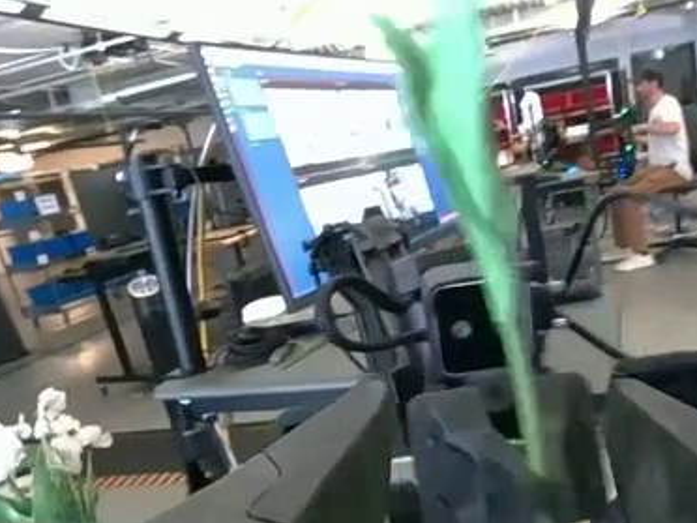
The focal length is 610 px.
<question>What's the z-distance of the point at <14, 70> from the camera? (Unit: feet)</question>
<answer>18.9 ft.</answer>
<question>What's the z-distance of the point at <403, 212> from the camera? (Unit: feet)</question>
<answer>4.2 ft.</answer>
<question>What's the z-distance of the stem at pixel <469, 218> from the camera? (Unit: feet)</question>
<answer>0.5 ft.</answer>
<question>What's the z-distance of the point at <72, 100> from the camera? (Unit: feet)</question>
<answer>19.2 ft.</answer>
<question>What's the z-distance of the point at <113, 388> from the camera? (Unit: feet)</question>
<answer>14.5 ft.</answer>
